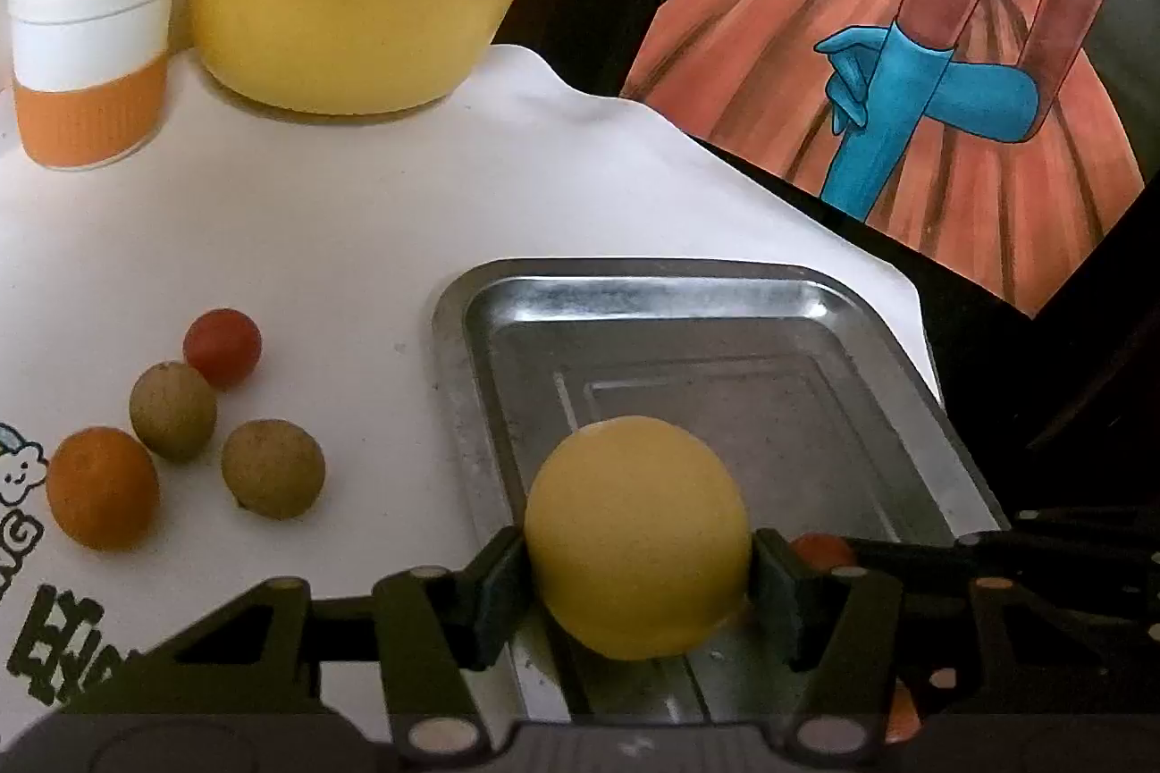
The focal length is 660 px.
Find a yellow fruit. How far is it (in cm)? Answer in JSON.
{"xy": [634, 523], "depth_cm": 13.1}
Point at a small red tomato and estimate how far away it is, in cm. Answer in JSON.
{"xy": [222, 341], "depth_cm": 16.4}
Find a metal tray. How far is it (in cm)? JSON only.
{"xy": [773, 362], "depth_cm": 27.7}
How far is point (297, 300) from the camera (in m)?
0.210
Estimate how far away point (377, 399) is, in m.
0.197
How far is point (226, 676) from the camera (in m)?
0.063
